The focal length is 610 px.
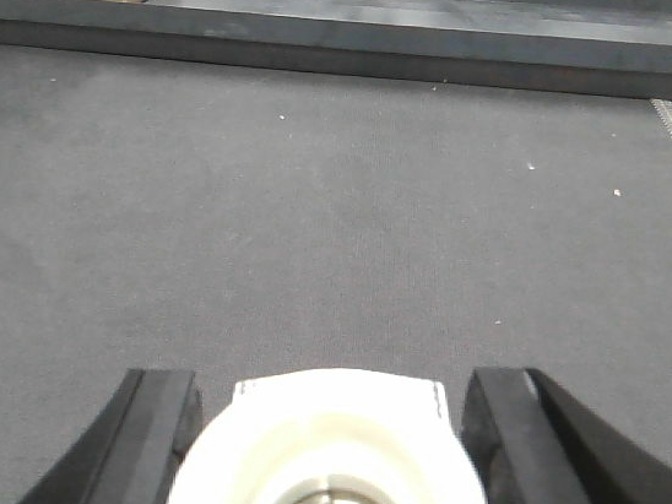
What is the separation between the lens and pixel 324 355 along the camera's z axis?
518 mm

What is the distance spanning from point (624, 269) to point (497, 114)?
28.4 cm

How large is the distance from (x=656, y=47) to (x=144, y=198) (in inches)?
26.52

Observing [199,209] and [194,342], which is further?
[199,209]

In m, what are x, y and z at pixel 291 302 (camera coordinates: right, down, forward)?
(-0.041, 0.046, 0.558)

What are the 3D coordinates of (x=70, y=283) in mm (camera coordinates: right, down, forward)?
(-246, 30, 564)

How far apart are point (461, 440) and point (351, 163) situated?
62.1cm

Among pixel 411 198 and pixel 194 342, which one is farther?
pixel 411 198

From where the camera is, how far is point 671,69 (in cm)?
81.9

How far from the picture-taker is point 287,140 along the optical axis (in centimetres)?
74.2

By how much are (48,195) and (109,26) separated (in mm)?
310

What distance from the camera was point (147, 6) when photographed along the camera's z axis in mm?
817

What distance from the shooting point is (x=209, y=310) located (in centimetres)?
54.7

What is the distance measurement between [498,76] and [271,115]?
0.322 m

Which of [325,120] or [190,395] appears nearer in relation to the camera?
[190,395]

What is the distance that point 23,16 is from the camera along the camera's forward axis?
837 millimetres

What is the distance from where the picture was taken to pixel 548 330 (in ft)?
1.799

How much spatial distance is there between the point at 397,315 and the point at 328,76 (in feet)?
1.422

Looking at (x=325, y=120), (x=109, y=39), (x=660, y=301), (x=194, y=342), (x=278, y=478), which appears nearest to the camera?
(x=278, y=478)

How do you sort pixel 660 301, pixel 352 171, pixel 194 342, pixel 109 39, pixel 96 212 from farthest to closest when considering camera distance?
pixel 109 39 > pixel 352 171 > pixel 96 212 > pixel 660 301 > pixel 194 342

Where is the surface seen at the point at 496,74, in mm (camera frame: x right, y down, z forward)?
(221, -246, 842)

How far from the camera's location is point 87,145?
71.9cm

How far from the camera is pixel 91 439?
0.090 m
